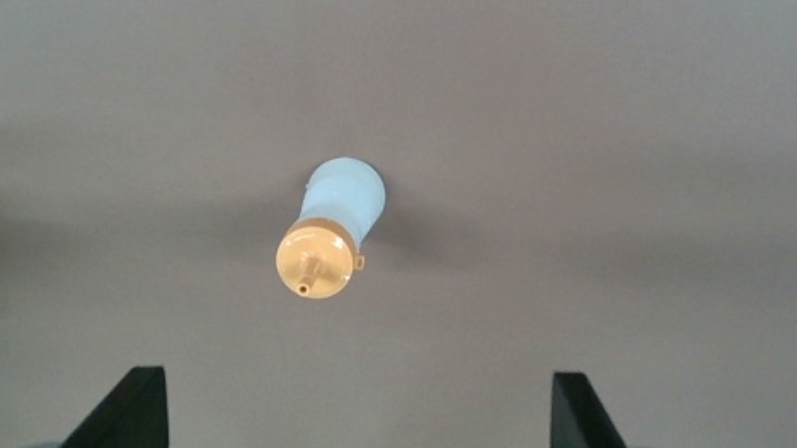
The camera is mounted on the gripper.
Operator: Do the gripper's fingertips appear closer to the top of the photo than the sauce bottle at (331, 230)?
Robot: no
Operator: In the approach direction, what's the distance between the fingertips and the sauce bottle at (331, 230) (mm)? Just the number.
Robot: 280
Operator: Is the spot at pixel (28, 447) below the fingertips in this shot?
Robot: yes
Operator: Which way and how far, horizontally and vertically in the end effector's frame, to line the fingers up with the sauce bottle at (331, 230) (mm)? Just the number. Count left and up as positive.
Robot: [+38, -30]
